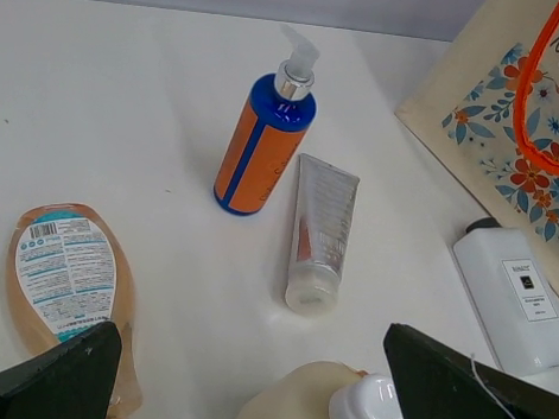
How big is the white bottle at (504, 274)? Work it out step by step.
Physical size ~ 17.7 cm
Edge pixels: (483, 220), (543, 370)
Size in the image = sqrt((543 - 483)**2 + (370 - 220)**2) = 162 px
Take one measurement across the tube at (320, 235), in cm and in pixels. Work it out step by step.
Physical size ~ 5.3 cm
Edge pixels: (294, 233), (347, 239)
Size in the image = sqrt((347 - 294)**2 + (239 - 233)**2) = 53 px
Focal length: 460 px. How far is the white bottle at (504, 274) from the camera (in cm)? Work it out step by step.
Distance from the camera = focal length * physical size / size in the image = 460 * 17.7 / 162 = 50.3 cm
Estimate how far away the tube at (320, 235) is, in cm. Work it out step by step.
Distance from the camera = focal length * physical size / size in the image = 460 * 5.3 / 53 = 46.0 cm
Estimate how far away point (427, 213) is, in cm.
56.2
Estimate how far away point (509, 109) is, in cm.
53.7
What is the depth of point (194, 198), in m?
0.458
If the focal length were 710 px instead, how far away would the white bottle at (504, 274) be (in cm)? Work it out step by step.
Distance from the camera = focal length * physical size / size in the image = 710 * 17.7 / 162 = 77.6 cm
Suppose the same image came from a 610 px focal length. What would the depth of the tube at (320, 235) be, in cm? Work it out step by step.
Distance from the camera = focal length * physical size / size in the image = 610 * 5.3 / 53 = 61.0 cm
